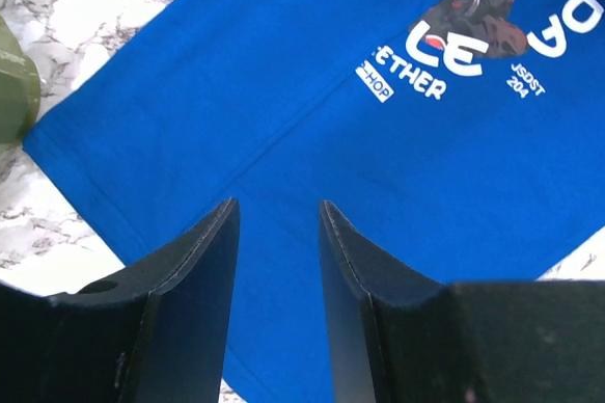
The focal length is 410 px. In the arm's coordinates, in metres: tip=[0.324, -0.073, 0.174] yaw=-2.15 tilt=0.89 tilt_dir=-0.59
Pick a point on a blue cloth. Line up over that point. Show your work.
Blue cloth: pixel (287, 86)
Spot straight below the gripper: (279, 187)
Error right in the image: about 0.006 m
Error up in the image: about 0.075 m
Image right, in the arm's axes = (cos(yaw), sin(yaw)) = (cos(-2.15), sin(-2.15)) = (-0.547, -0.837)
Image up, in the arm's axes = (-sin(yaw), cos(yaw)) = (0.837, -0.547)
Move = error right * image right + error up * image up = 0.006 * (-0.547, -0.837) + 0.075 * (0.837, -0.547) = (0.059, -0.046) m
New position = tip + move = (0.324, -0.073) + (0.059, -0.046) = (0.383, -0.119) m
Distance to move = sqrt(0.059^2 + (-0.046)^2) = 0.075 m
Lined up before the move (within 0.02 m)? 0.075 >= 0.02, so no
